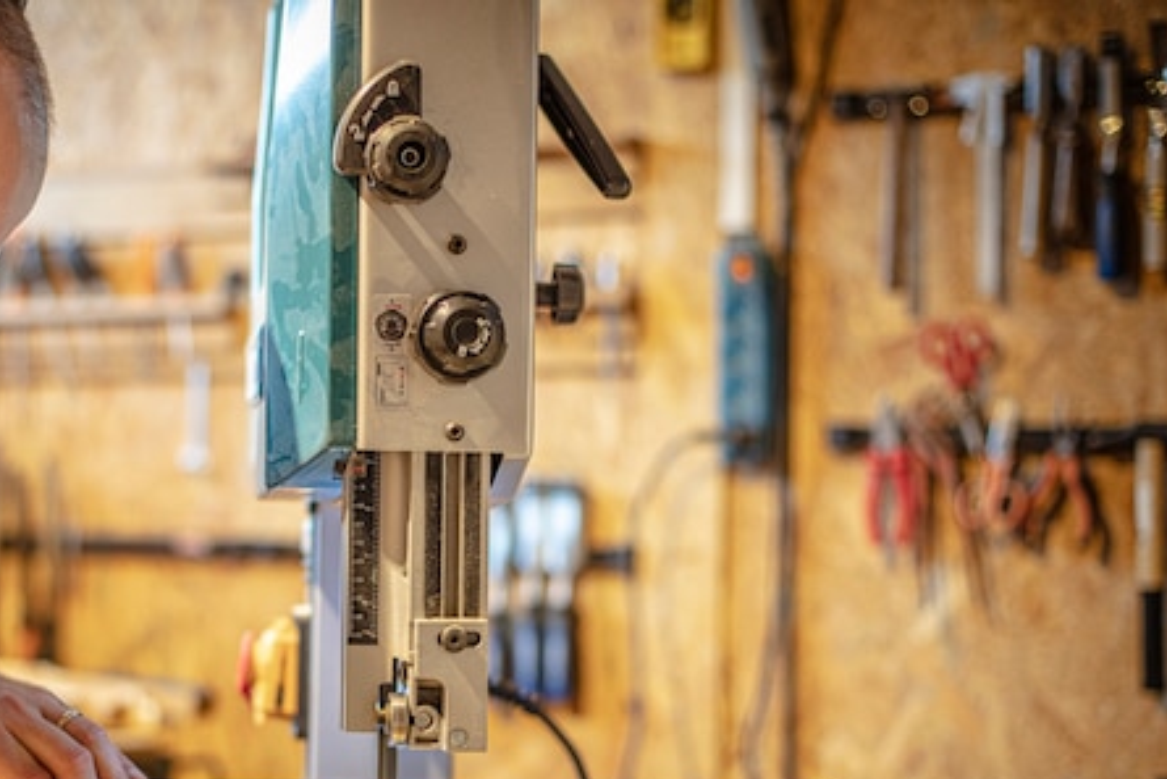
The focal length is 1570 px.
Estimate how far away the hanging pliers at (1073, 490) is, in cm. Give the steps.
Edge pixels: (1057, 427), (1102, 561)
Actual span across the line of sight ≈ 29.9 cm
Apparent span = √((1102 - 1057)² + (561 - 427)²) = 141 px
Distance from the camera = focal length × actual span / apparent span = 1570 × 29.9 / 141 = 332.9 cm
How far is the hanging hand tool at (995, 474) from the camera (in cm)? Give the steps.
Edge pixels: (1018, 405), (969, 526)
Actual span across the line of sight ≈ 27.8 cm
Apparent span = √((1018 - 969)² + (526 - 405)²) = 131 px
Distance from the camera = focal length × actual span / apparent span = 1570 × 27.8 / 131 = 333.2 cm
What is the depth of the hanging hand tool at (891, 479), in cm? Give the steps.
Edge pixels: (891, 402), (883, 551)
Actual span across the line of sight ≈ 32.6 cm
Apparent span = √((891 - 883)² + (551 - 402)²) = 149 px
Distance from the camera = focal length × actual span / apparent span = 1570 × 32.6 / 149 = 343.5 cm
